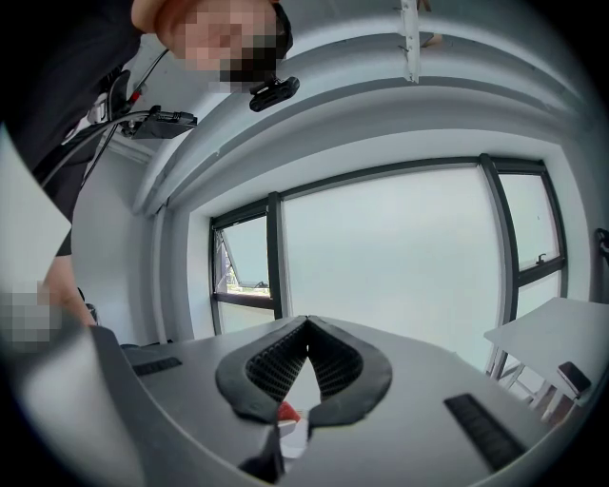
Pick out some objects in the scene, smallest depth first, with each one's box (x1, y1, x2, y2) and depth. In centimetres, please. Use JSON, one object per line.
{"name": "black strip", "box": [266, 192, 287, 320], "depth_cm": 102.0}
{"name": "black strip", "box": [212, 293, 274, 309], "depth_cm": 107.4}
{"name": "black strip", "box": [211, 198, 267, 230], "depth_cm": 119.4}
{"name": "black strip", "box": [208, 224, 222, 335], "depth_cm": 139.7}
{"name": "black framed window", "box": [209, 195, 284, 334], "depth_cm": 150.9}

